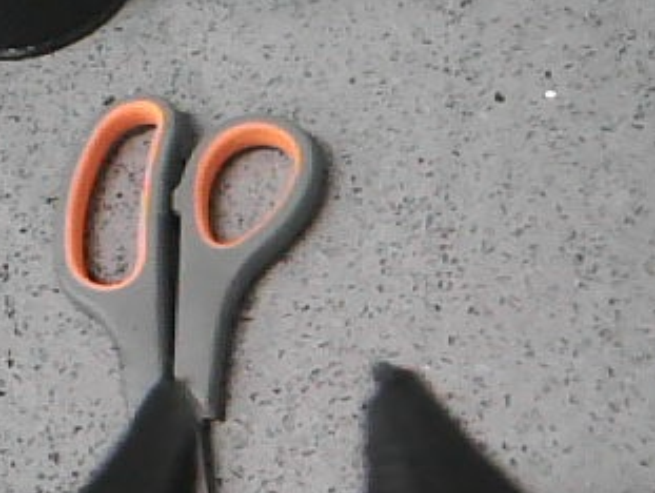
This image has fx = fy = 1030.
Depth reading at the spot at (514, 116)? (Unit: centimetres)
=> The spot at (514, 116) sits about 30.9 cm away.
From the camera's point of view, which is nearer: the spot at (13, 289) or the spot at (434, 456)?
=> Should be the spot at (434, 456).
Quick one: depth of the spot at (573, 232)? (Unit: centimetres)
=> The camera is 28.6 cm from the spot at (573, 232).
